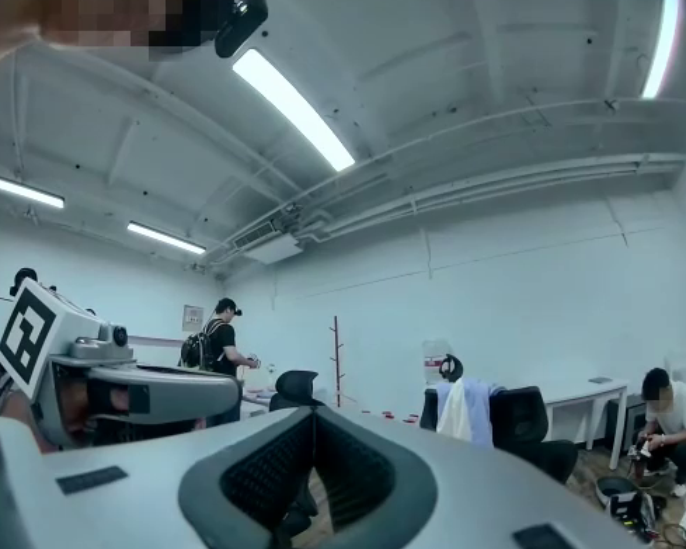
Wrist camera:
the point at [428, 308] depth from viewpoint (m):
2.3
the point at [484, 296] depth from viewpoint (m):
2.1
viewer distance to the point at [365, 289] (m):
2.8
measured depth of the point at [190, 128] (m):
1.7
